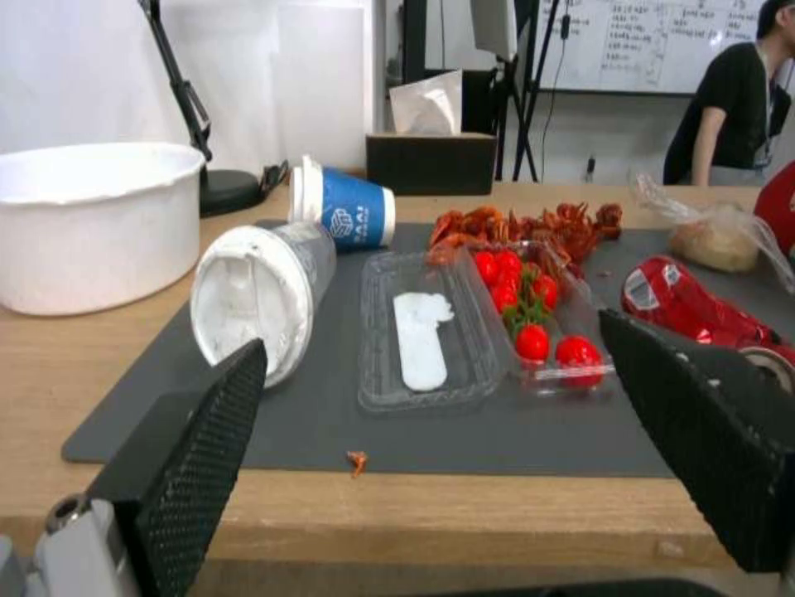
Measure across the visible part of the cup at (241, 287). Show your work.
Actual size ~ 8.3 cm
Opposite edges: (196, 271), (313, 313)
Apparent size = sqrt((313 - 196)**2 + (313 - 271)**2) = 124 px
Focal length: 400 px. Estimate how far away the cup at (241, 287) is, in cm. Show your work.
Depth = focal length * actual size / apparent size = 400 * 8.3 / 124 = 26.8 cm
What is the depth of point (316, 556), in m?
0.224
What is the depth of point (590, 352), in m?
0.300
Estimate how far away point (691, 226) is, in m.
0.494
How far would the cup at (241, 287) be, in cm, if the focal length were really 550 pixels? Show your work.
Depth = focal length * actual size / apparent size = 550 * 8.3 / 124 = 36.8 cm
